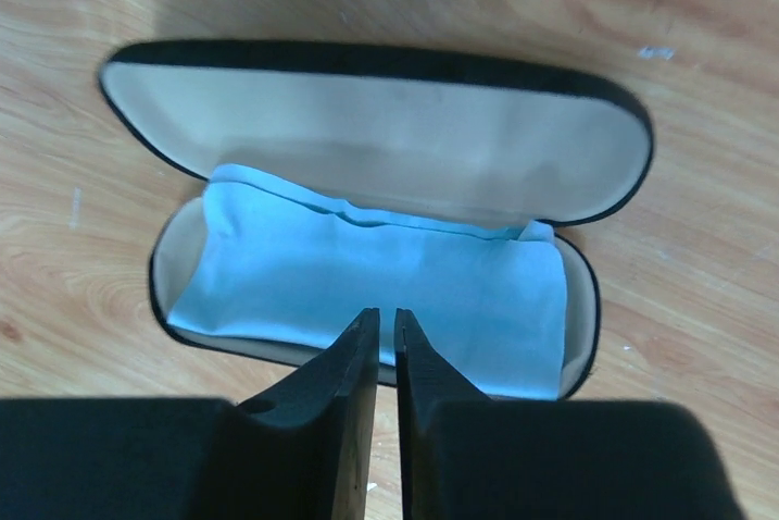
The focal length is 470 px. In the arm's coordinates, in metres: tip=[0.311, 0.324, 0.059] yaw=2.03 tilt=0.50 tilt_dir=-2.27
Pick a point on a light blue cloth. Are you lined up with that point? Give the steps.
Light blue cloth: pixel (384, 283)
Where the gripper would land: (402, 287)
Error right in the image ≈ -0.007 m
Error up in the image ≈ 0.001 m
Image right, in the arm's axes = (cos(yaw), sin(yaw)) = (cos(2.03), sin(2.03)) = (-0.443, 0.896)
Image up, in the arm's axes = (-sin(yaw), cos(yaw)) = (-0.896, -0.443)
Move = error right × image right + error up × image up = -0.007 × (-0.443, 0.896) + 0.001 × (-0.896, -0.443) = (0.002, -0.007) m
New position = tip + move = (0.311, 0.324) + (0.002, -0.007) = (0.313, 0.317) m
Distance to move = √(0.002² + (-0.007)²) = 0.007 m
Lined up (within 0.02 m)? 0.007 < 0.02, so yes
